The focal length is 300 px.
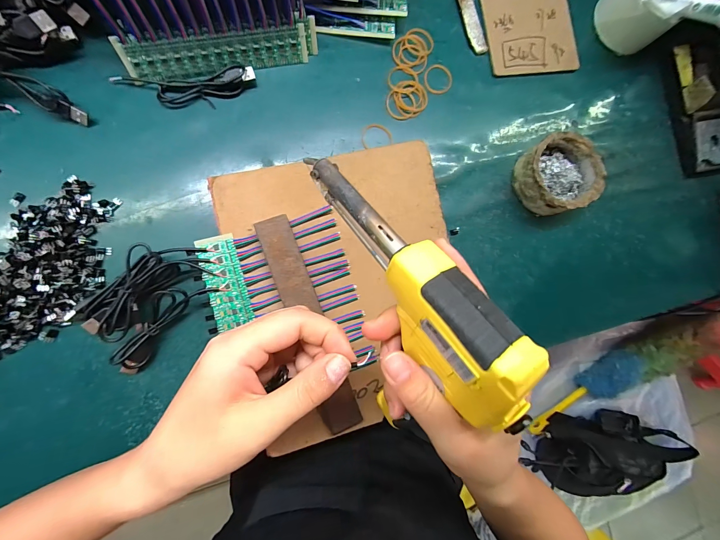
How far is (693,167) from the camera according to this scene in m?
0.40

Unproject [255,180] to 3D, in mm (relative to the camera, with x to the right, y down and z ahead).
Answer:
(-98, -83, 284)

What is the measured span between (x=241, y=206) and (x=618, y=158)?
1.476ft

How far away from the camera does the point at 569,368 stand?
2.445ft

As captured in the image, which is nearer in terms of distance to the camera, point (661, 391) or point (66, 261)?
point (66, 261)

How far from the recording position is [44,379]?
26.5 centimetres

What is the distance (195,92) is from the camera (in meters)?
0.29

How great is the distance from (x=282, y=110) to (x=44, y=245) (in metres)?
0.24

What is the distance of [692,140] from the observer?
1.283 ft

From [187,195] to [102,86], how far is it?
127 mm

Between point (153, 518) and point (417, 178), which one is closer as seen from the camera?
point (417, 178)

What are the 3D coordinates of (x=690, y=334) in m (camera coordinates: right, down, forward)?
(0.844, 0.164, 0.776)

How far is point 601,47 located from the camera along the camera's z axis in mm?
385

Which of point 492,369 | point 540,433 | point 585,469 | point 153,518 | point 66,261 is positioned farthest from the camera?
point 153,518

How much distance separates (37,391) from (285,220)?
261 millimetres

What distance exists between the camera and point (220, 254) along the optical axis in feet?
0.90

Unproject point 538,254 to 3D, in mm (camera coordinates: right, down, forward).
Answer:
(207, -18, 352)

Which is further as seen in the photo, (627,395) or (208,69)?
(627,395)

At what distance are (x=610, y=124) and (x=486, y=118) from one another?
181mm

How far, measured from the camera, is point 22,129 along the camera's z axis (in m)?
0.27

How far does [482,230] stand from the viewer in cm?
33.9

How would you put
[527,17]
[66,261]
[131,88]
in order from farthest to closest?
[527,17], [131,88], [66,261]

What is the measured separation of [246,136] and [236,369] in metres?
0.24
